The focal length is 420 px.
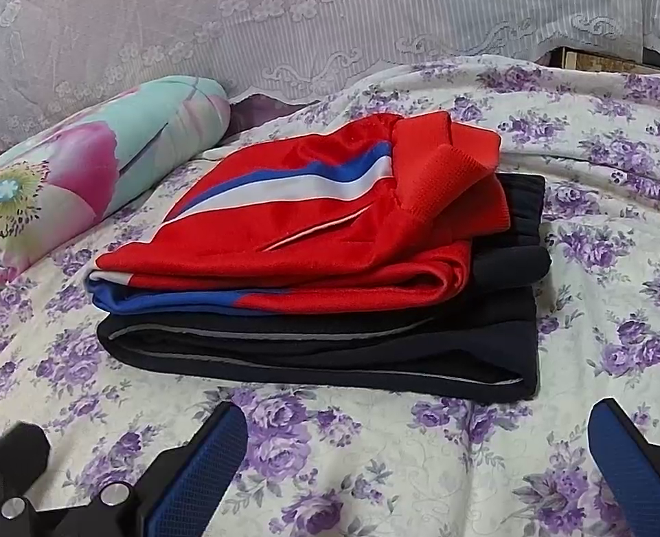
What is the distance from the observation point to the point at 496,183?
0.651ft

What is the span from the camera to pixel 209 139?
0.58 m

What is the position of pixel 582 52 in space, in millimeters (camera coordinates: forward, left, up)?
(381, -277, 259)

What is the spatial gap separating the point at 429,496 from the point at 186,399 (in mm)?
125

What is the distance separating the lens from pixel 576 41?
0.38m

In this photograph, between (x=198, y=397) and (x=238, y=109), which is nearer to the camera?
(x=198, y=397)

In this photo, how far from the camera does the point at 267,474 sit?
15.2 centimetres

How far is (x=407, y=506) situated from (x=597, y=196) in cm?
28.9

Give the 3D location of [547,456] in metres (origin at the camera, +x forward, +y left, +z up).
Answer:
(0.138, -0.082, -0.074)

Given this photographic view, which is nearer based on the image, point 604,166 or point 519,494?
point 519,494

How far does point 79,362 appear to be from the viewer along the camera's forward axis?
239mm

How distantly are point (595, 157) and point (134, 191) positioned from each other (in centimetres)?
49.3

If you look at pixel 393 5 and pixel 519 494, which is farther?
pixel 393 5

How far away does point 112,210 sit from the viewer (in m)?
0.44

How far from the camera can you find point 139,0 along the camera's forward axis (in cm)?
56.0

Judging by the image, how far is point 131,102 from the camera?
0.50 meters

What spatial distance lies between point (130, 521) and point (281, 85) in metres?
0.61

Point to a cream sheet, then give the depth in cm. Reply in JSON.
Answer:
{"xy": [658, 244], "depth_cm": 23.2}
